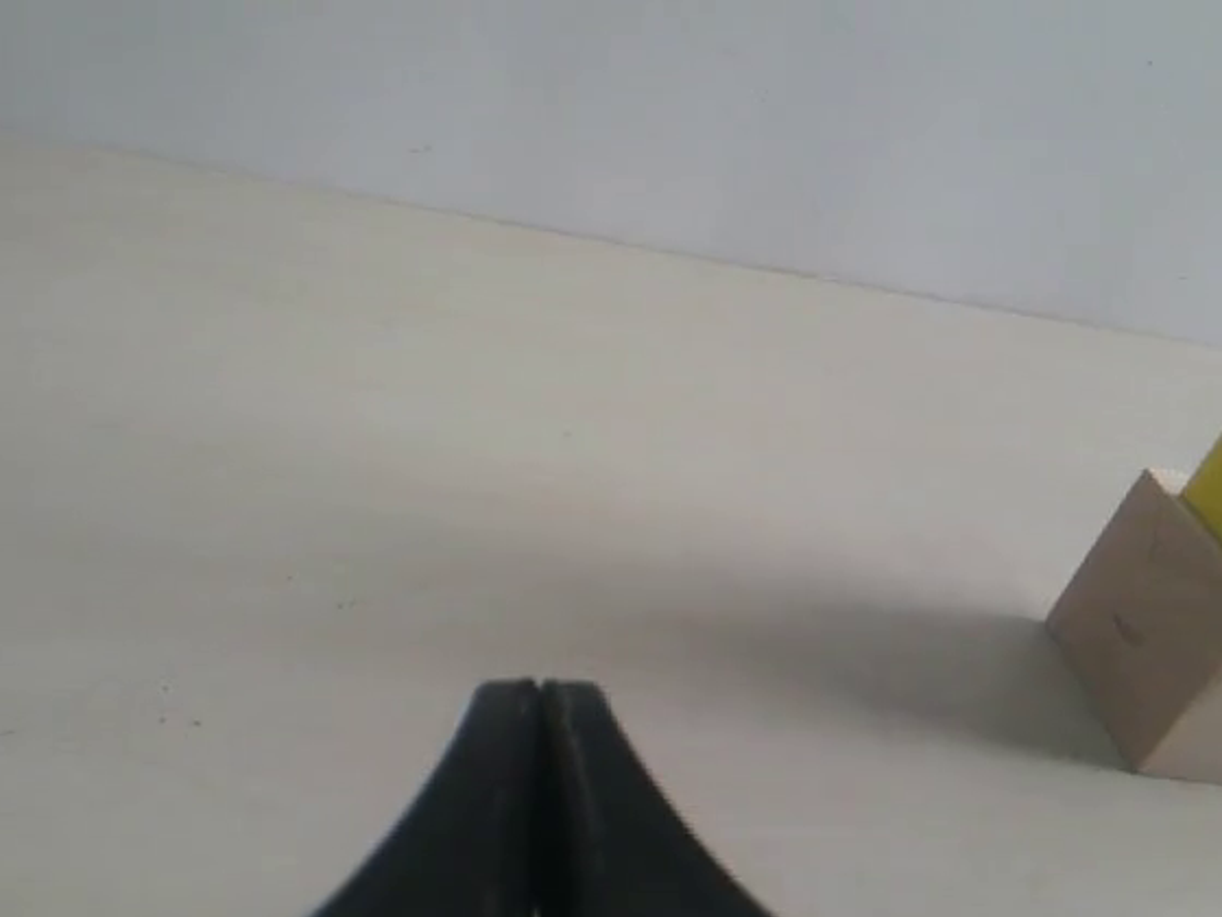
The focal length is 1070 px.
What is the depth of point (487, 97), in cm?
61.8
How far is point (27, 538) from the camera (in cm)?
37.0
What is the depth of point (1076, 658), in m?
0.422
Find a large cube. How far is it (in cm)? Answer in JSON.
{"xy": [1161, 636], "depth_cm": 37.9}
